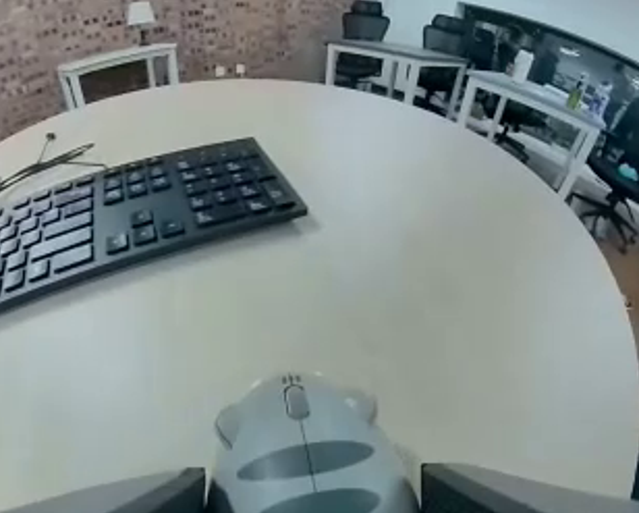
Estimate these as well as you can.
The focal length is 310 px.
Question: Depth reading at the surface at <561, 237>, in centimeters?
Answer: About 28.9 centimeters.

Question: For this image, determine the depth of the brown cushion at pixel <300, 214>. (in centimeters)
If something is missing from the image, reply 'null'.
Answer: null

